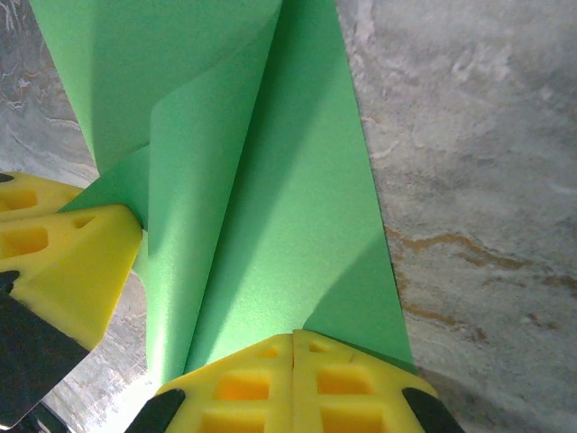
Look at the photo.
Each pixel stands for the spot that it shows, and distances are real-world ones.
How far off is the spot at 79,144 from the spot at 539,378? Use a full sentence.
Answer:
From the spot at 539,378 to the spot at 79,144 it is 5.9in.
distance the spot at 77,157 and the spot at 125,219
Use a full sentence.
Answer:
The distance from the spot at 77,157 to the spot at 125,219 is 1.9in.
The spot at 444,20 or the spot at 125,219: which one is farther away from the camera? Use a full sentence.
Answer:
Comparing the spot at 125,219 and the spot at 444,20, the more distant object is the spot at 125,219.
Need depth of the spot at 539,378 from the camera. Use a full sentence.
Answer:
The spot at 539,378 appears at a camera distance of 2.4in.
The spot at 77,157 — depth? Use a full sentence.
Answer:
Seen from the camera, the spot at 77,157 lies at a depth of 5.3in.
Is it the case that the spot at 271,135 lies farther from the camera than the spot at 79,144?
Answer:
no
Give me the direct distance from the spot at 271,135 to the spot at 444,20. Use a full sentence.
Answer:
The Euclidean distance from the spot at 271,135 to the spot at 444,20 measures 1.5in.
So how far away from us is the spot at 536,180 in this picture? Use a full sentence.
Answer:
The spot at 536,180 has a depth from the camera of 2.0in.
